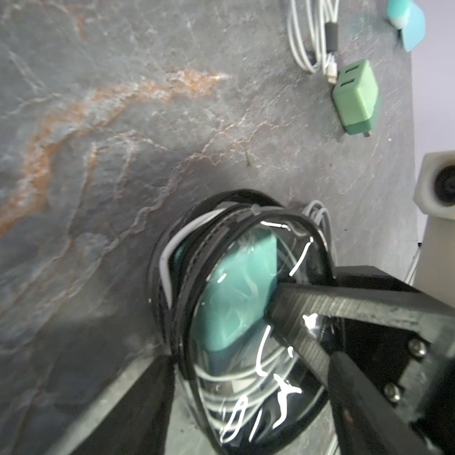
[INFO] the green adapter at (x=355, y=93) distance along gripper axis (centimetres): 17.8
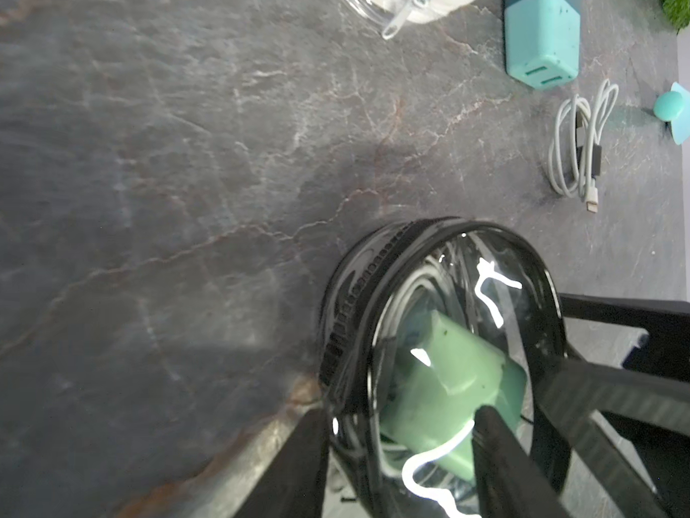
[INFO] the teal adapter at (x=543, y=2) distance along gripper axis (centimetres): 13.8
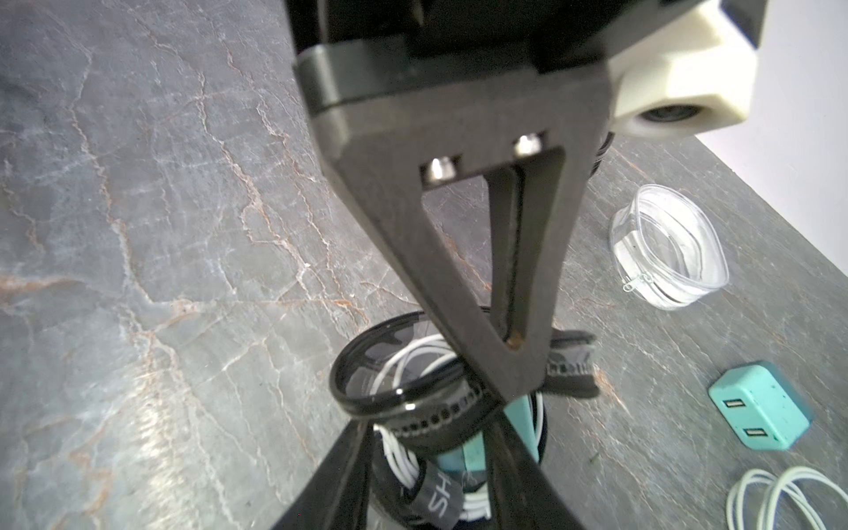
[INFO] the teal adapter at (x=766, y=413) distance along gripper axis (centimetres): 7.1
